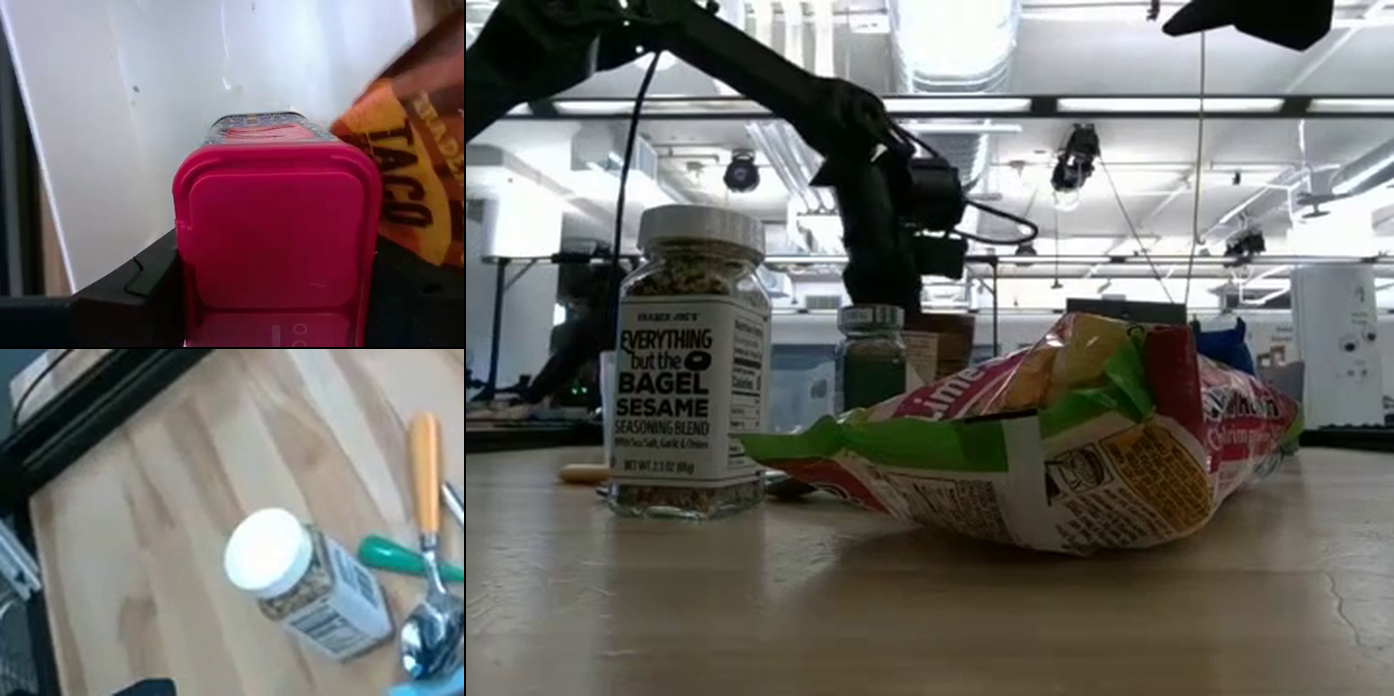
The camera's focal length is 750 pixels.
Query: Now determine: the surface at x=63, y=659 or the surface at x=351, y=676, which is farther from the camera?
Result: the surface at x=63, y=659
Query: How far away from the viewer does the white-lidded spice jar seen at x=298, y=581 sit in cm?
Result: 37.1 cm
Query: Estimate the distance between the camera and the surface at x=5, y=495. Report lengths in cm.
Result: 72.7 cm
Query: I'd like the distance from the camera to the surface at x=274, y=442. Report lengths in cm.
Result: 57.3 cm
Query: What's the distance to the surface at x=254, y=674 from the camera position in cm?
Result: 47.9 cm
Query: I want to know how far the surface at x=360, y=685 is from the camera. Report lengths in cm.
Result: 42.6 cm
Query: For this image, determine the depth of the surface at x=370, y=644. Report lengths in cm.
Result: 42.4 cm
